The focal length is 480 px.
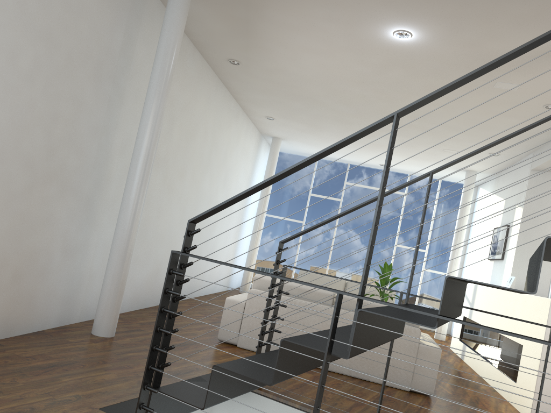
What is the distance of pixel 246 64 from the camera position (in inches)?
175

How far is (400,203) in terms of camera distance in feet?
25.8

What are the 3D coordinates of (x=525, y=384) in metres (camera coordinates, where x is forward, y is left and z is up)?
(3.43, -1.80, -1.19)

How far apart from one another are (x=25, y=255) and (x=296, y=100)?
3.40 meters

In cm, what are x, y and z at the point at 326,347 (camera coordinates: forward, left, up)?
(153, -16, -41)

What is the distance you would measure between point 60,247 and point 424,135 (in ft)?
13.6

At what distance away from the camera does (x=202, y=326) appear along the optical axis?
4.07 metres

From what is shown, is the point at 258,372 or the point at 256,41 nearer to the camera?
the point at 258,372

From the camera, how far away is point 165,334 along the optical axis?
189cm

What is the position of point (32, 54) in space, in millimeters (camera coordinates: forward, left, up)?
(2405, 1228, 832)

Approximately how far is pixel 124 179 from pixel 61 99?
3.08 feet

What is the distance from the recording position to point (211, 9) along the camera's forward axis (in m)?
3.50

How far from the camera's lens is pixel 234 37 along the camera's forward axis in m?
3.91

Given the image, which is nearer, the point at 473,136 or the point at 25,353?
the point at 25,353

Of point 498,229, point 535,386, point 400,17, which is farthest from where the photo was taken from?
point 498,229

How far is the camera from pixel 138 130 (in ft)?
10.4

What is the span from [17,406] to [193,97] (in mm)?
3256

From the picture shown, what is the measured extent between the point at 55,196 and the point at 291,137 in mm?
4600

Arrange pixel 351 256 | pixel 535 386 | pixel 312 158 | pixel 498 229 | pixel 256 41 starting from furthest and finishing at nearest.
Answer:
pixel 351 256
pixel 498 229
pixel 256 41
pixel 535 386
pixel 312 158

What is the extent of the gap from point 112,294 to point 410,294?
6.13 ft

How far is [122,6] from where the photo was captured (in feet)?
10.1

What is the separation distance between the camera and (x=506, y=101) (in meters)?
4.04

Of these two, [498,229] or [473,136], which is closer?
[473,136]
